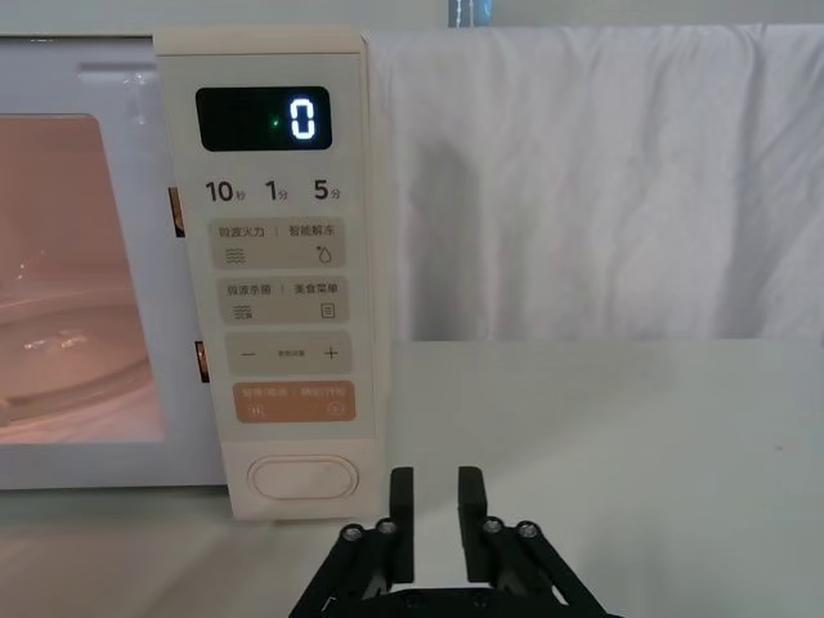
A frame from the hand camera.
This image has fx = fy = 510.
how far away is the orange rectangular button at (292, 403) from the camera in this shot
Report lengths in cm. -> 24.9cm
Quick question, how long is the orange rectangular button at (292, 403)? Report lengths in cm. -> 5.9cm
